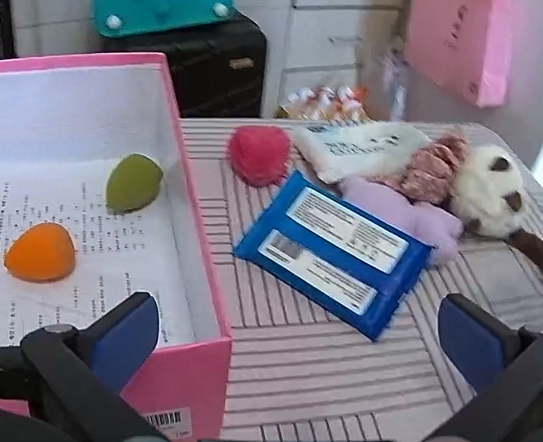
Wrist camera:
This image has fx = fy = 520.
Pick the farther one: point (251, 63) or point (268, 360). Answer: Point (251, 63).
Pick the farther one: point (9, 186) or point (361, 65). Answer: Point (361, 65).
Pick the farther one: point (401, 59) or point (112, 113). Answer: Point (401, 59).
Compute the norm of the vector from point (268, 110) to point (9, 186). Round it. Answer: About 109 cm.
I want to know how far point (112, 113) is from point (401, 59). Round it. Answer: About 109 cm.
